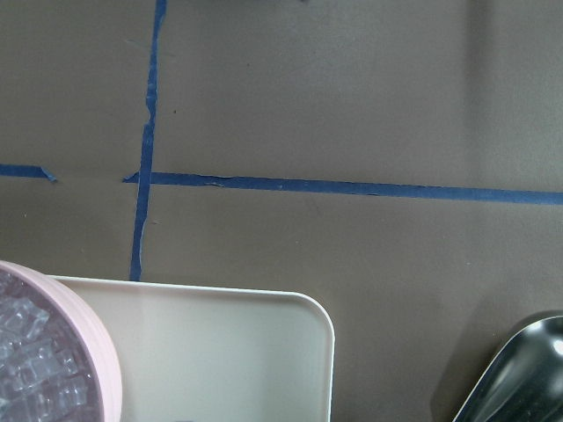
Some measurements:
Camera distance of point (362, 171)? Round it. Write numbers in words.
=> Thirty-four centimetres
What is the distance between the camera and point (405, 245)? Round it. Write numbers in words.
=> Thirty-three centimetres
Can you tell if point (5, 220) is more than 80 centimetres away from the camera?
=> No
